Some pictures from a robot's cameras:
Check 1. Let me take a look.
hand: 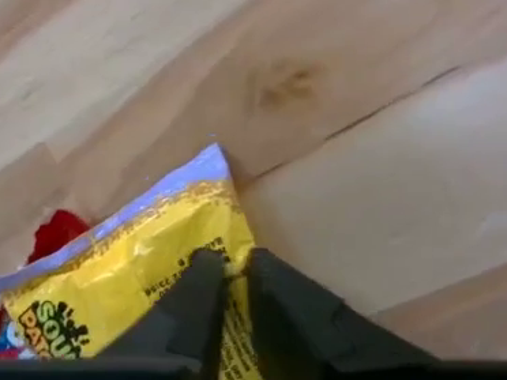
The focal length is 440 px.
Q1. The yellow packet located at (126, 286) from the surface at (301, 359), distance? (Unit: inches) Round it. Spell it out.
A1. two inches

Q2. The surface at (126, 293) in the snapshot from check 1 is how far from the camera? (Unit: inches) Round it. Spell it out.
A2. four inches

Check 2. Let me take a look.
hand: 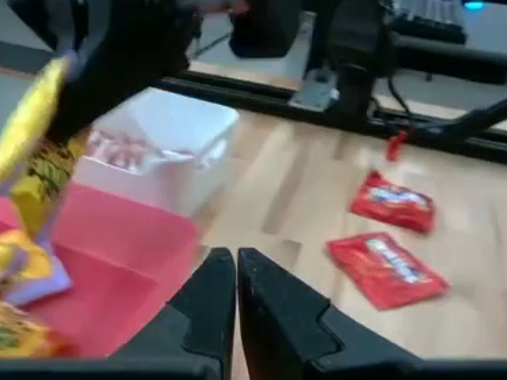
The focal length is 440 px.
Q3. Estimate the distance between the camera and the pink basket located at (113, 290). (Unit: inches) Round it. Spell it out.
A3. fourteen inches

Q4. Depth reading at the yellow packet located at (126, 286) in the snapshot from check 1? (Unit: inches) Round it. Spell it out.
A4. four inches

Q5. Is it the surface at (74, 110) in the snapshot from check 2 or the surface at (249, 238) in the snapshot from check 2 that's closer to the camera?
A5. the surface at (74, 110) in the snapshot from check 2

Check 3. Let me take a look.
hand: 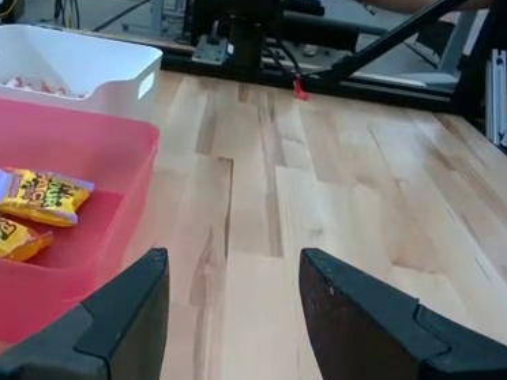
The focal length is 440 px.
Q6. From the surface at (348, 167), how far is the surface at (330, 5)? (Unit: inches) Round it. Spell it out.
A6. thirty-two inches

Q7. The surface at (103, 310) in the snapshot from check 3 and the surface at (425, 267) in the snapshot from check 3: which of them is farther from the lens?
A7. the surface at (425, 267) in the snapshot from check 3

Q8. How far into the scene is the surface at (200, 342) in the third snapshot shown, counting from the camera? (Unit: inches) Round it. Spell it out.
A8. ten inches

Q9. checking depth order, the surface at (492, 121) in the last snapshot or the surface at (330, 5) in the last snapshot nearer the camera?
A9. the surface at (492, 121) in the last snapshot

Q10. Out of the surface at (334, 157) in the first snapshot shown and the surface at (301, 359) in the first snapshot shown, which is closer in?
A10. the surface at (301, 359) in the first snapshot shown

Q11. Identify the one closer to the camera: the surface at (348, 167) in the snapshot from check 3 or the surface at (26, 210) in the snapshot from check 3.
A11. the surface at (26, 210) in the snapshot from check 3

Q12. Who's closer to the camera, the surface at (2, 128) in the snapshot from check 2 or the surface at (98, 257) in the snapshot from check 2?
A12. the surface at (98, 257) in the snapshot from check 2

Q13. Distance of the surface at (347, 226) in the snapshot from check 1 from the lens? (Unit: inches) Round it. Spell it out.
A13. five inches

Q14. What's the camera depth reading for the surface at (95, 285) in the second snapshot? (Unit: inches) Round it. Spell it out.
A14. fourteen inches

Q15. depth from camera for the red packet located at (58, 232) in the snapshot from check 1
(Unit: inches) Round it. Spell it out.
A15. five inches

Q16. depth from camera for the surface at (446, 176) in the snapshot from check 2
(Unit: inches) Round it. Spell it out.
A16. twenty-three inches

